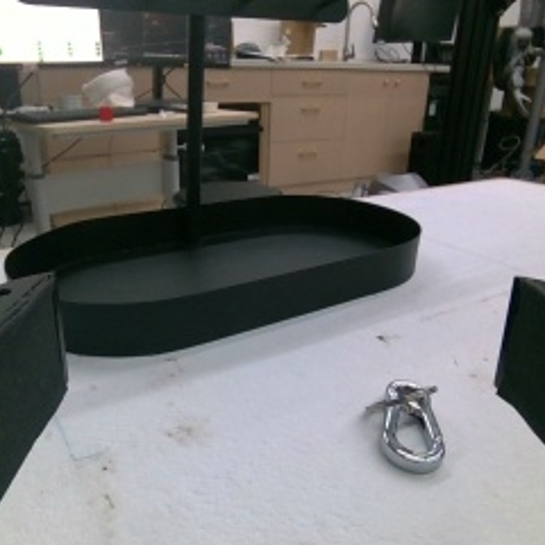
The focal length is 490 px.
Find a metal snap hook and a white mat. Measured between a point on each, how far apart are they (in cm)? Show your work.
Metal snap hook: at (412, 423), depth ≈ 20.1 cm
White mat: at (250, 455), depth ≈ 18.6 cm
Gap across the image ≈ 6.7 cm
Depth gap = 20.1 − 18.6 = 1.5 cm
Straight-line distance = √(gap across the image² + depth gap²) = √(6.7² + 1.5²) = 6.9 cm
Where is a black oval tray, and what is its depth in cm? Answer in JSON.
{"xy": [228, 298], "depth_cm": 25.9}
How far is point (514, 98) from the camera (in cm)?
326.1
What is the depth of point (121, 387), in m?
0.226
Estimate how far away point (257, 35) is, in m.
2.857
